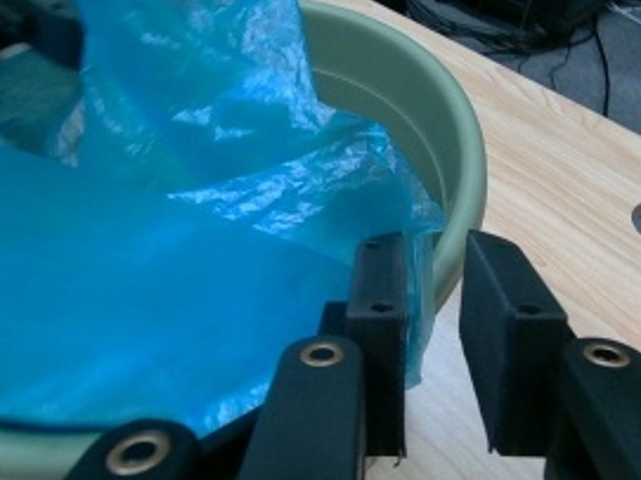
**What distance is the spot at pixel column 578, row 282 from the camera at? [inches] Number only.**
14.0

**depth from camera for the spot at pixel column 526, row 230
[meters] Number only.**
0.391

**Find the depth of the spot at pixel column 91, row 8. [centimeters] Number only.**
17.4

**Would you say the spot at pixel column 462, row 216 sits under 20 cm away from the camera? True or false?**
True.

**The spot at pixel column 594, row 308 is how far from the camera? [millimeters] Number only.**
340

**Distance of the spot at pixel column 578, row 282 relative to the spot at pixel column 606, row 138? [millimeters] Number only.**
174

